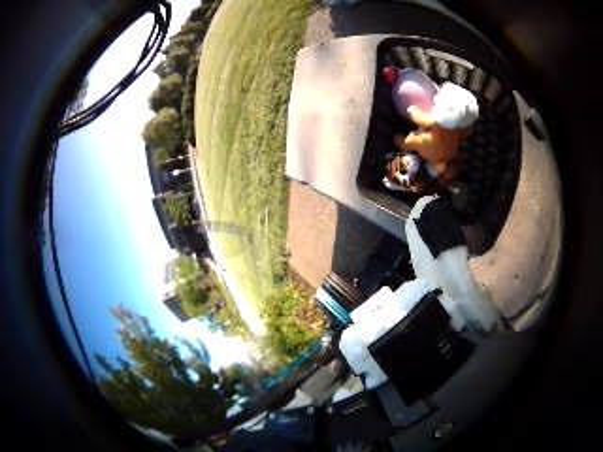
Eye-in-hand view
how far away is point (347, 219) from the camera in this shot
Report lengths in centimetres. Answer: I'd estimate 110.8 centimetres.
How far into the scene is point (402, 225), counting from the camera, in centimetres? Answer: Looks like 35.8 centimetres.
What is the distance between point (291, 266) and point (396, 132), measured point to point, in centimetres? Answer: I get 212.7 centimetres.
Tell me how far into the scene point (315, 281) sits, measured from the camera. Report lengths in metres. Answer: That's 1.777 metres.
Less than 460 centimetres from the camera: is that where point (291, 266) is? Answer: Yes.
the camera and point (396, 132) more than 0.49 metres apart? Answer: No.
